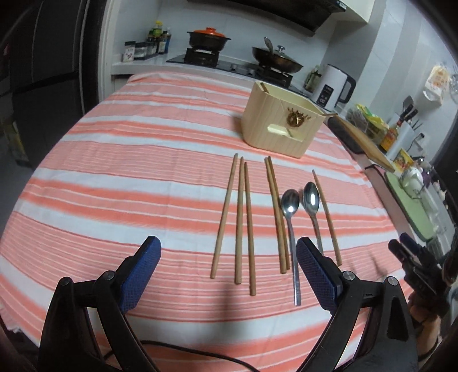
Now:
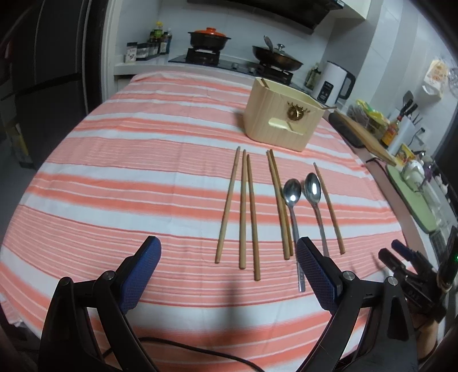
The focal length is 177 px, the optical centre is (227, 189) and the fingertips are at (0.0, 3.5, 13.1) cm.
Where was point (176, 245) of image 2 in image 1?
[170, 260]
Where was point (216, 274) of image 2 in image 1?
[211, 290]
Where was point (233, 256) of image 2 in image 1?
[229, 271]
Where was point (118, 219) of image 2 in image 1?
[112, 230]
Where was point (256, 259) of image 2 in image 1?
[252, 273]
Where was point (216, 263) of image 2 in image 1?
[212, 278]
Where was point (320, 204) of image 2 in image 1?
[318, 214]
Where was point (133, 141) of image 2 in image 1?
[127, 146]
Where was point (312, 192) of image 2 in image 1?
[310, 202]
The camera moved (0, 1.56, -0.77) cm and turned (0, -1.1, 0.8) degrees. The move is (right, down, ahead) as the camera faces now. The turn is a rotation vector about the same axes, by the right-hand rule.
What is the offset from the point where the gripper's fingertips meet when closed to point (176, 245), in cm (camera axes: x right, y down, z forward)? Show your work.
In image 1: (170, 260)
Lens distortion: too large to triangulate
Depth ≈ 18.8 cm
Right of the camera ≈ -5.8 cm
Down from the camera ≈ 6.4 cm
Offset = (right, down, depth) − fingertips = (-5.8, 6.4, 18.8) − (0.0, 3.5, 13.1) = (-5.8, 2.9, 5.7) cm
If I closed now, would that point be between the fingertips? no
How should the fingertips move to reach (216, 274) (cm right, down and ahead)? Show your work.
In image 1: (211, 290)
Lens distortion: too large to triangulate
Depth ≈ 17.6 cm
Right of the camera ≈ -1.2 cm
Down from the camera ≈ 9.3 cm
Offset = (right, down, depth) − fingertips = (-1.2, 9.3, 17.6) − (0.0, 3.5, 13.1) = (-1.2, 5.8, 4.5) cm
If I closed now, would that point be between the fingertips? no
